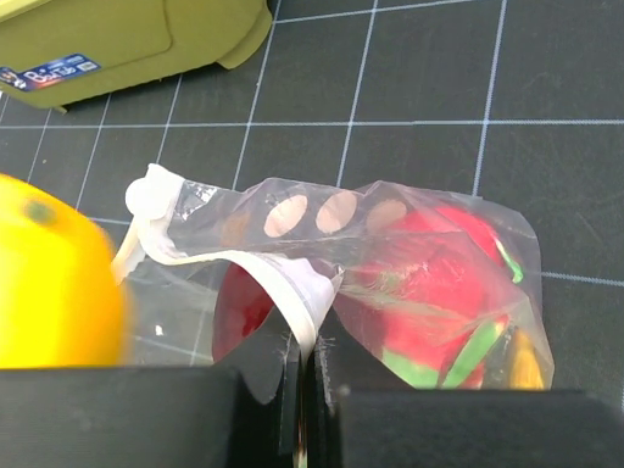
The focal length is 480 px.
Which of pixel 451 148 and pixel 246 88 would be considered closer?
pixel 451 148

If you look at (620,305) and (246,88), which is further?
(246,88)

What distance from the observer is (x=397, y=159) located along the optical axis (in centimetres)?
37.7

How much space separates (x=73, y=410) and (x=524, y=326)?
0.996 ft

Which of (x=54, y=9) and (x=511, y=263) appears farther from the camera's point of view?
(x=54, y=9)

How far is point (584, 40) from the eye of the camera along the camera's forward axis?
337mm

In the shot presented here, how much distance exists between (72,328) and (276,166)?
347mm

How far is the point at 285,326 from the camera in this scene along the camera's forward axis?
0.356 ft

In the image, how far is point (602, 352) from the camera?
0.937ft

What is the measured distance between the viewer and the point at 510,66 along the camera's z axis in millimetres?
357

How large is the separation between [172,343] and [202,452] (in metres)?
0.410

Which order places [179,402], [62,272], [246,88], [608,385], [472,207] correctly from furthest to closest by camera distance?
1. [246,88]
2. [472,207]
3. [608,385]
4. [62,272]
5. [179,402]

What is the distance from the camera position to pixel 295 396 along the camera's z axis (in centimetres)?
7.8

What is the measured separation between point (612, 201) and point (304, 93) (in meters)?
0.261

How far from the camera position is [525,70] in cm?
35.0

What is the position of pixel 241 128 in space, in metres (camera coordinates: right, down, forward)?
(-0.066, -0.100, 0.455)

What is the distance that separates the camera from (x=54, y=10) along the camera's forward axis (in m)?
0.377

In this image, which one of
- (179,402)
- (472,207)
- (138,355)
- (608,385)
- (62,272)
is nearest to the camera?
(179,402)

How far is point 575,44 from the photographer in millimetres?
339

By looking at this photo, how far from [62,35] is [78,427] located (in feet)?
1.530

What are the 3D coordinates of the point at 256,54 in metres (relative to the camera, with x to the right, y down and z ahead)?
(-0.054, -0.175, 0.470)

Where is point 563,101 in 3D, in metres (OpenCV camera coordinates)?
(0.176, -0.092, 0.333)
